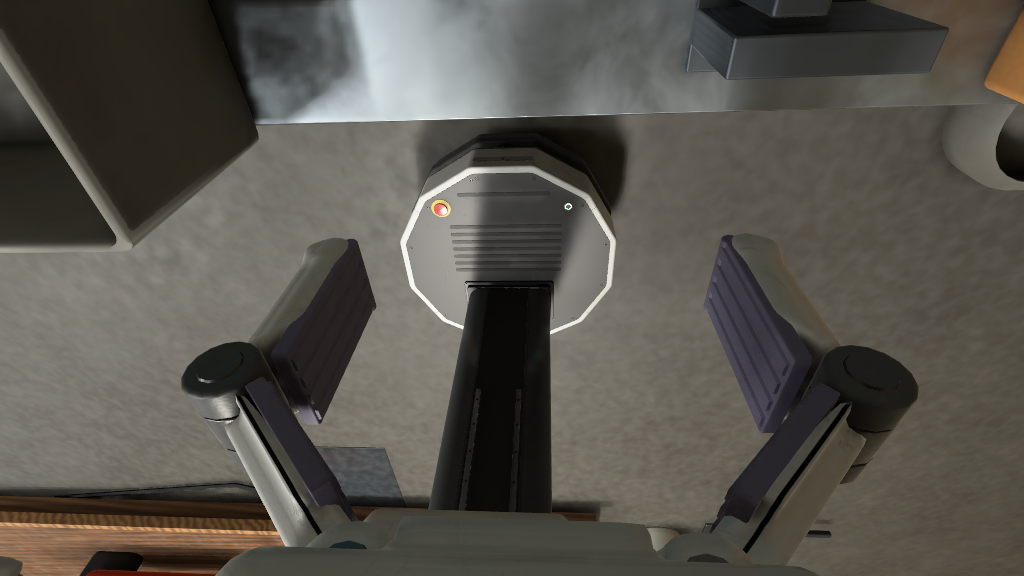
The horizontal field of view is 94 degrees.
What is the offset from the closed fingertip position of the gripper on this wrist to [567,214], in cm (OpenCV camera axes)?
(12.6, -17.1, 101.8)

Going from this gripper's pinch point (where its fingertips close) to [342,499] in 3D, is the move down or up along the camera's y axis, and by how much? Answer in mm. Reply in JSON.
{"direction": "down", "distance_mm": 41}

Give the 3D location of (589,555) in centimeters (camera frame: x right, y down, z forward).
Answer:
(0.9, 3.1, 5.5)

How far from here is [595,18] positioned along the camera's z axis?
0.37m

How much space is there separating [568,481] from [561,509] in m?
0.29

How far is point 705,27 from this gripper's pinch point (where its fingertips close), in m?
0.29

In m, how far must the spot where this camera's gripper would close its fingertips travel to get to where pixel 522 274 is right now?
1.14

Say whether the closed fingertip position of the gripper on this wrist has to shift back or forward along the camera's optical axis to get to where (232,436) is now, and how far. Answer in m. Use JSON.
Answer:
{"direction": "back", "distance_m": 0.044}

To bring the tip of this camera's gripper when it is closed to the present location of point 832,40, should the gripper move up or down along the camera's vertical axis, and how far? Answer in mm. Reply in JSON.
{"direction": "up", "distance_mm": 139}

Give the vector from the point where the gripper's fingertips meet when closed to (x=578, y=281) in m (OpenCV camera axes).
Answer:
(0.170, -0.012, 1.143)

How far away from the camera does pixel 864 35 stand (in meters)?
0.28

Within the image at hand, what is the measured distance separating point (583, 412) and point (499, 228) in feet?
3.72

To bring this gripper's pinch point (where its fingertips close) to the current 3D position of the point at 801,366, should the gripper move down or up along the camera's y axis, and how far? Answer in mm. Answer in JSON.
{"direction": "down", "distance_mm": 20}

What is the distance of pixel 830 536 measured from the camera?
244.0 centimetres

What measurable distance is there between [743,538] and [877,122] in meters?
1.53

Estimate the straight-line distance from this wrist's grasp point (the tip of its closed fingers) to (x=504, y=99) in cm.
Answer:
31.5

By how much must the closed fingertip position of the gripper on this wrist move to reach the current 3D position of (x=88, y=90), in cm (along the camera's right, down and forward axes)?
(-24.8, -10.8, 13.8)

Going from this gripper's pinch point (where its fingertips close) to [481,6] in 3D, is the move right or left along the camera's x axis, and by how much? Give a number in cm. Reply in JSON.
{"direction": "left", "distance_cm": 3.0}

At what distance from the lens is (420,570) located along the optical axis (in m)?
0.05

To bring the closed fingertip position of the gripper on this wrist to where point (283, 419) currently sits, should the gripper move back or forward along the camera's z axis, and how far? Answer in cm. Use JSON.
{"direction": "back", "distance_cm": 5.1}
